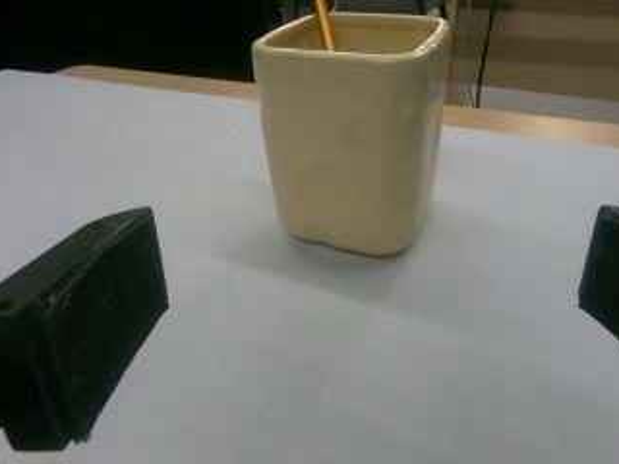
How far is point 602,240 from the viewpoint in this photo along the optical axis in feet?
0.263

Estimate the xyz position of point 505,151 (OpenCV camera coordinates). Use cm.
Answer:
(15.8, -6.5, 32.6)

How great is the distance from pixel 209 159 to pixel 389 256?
186 mm

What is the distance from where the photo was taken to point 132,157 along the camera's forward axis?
36.4 centimetres

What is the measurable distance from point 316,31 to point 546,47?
135.3 cm

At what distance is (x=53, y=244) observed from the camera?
0.275 metres

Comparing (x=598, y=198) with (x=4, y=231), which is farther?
(x=4, y=231)

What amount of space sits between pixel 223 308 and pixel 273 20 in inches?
59.40

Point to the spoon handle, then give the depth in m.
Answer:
[322, 22], 0.232 m

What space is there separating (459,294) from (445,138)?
18.7 cm

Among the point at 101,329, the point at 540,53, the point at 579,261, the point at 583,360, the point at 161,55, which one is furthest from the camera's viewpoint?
the point at 161,55

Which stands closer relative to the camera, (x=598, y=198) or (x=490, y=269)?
(x=490, y=269)

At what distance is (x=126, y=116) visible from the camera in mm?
439

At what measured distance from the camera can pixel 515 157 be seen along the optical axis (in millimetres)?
317

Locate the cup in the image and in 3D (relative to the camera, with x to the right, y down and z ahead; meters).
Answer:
[353,136], at (0.020, -0.044, 0.191)

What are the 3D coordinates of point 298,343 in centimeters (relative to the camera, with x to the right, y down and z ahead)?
(-0.4, 5.2, 19.6)

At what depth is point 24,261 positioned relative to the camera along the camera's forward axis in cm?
26.2

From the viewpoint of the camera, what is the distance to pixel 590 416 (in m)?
0.153

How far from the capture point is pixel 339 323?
7.98 inches
